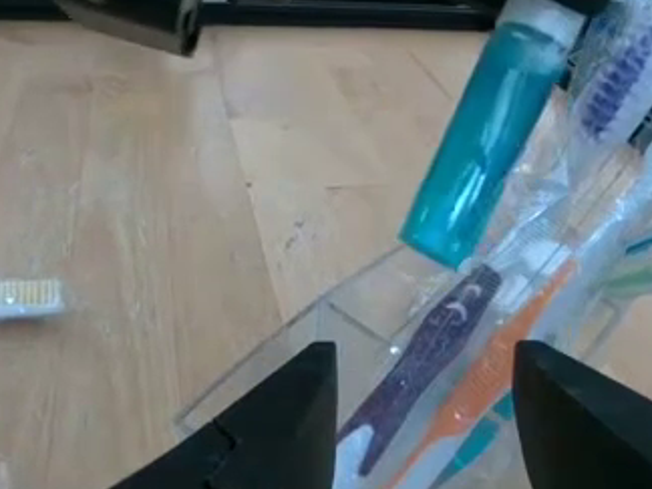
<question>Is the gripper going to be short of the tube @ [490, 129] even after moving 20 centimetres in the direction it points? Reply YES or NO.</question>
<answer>NO</answer>
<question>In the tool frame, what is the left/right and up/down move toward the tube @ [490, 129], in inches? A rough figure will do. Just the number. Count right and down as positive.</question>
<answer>(1, -1)</answer>
